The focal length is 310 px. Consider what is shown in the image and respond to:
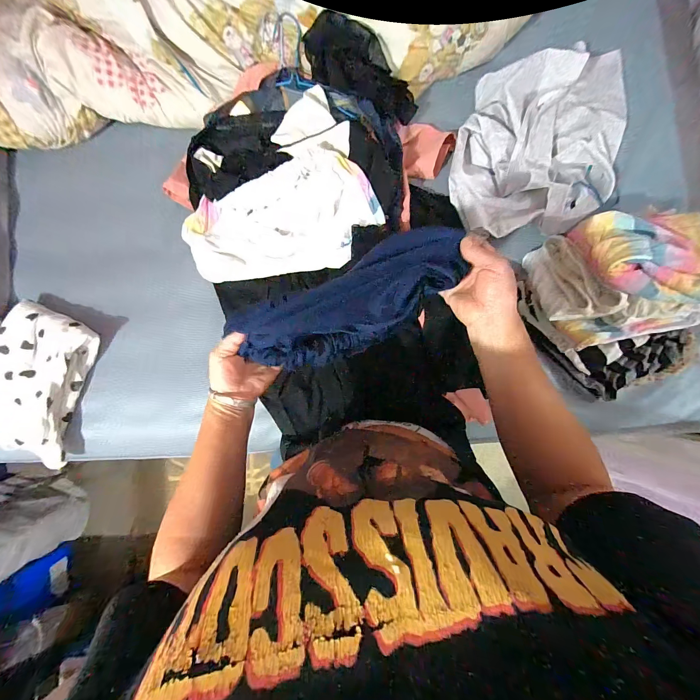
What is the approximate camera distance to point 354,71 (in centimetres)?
62.4

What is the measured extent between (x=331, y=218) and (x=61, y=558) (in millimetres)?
1313

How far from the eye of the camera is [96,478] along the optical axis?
1.156 m

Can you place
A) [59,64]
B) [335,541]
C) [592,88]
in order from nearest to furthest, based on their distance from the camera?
[335,541] → [59,64] → [592,88]

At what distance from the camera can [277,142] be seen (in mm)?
658

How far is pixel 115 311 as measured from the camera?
0.693 metres

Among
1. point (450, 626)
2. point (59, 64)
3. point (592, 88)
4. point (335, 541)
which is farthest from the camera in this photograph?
point (592, 88)

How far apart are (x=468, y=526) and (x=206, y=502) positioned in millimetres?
284

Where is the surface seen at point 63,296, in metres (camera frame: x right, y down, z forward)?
(-0.656, -0.122, 0.708)

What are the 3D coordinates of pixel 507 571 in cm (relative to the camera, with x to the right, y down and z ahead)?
(7.9, 11.2, 15.6)

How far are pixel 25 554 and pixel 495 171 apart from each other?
1510mm

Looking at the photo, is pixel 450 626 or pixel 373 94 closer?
pixel 450 626

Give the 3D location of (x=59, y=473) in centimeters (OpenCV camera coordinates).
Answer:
(-99.8, 42.7, 106.6)

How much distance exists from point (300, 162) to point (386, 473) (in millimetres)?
614

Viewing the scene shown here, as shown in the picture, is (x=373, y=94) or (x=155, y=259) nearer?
(x=373, y=94)

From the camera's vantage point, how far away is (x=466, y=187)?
661 millimetres

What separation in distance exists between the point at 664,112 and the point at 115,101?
3.835ft

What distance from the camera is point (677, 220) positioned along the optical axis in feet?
1.875

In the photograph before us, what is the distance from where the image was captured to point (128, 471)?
1.229m

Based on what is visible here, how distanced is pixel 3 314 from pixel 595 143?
1.359 m

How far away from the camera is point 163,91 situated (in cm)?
66.1

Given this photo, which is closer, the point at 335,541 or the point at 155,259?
the point at 335,541

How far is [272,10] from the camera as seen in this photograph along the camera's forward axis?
0.585m
